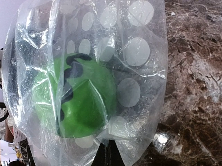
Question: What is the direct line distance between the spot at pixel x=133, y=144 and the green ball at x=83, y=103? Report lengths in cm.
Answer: About 6.3 centimetres

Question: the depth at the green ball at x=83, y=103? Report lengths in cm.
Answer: About 8.3 centimetres

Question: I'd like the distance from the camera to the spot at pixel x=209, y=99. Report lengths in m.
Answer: About 0.064 metres

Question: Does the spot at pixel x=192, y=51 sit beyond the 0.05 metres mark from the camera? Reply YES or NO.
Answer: YES

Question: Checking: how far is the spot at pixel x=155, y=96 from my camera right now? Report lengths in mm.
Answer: About 93 millimetres

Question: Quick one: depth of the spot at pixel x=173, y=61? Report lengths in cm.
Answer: About 8.7 centimetres

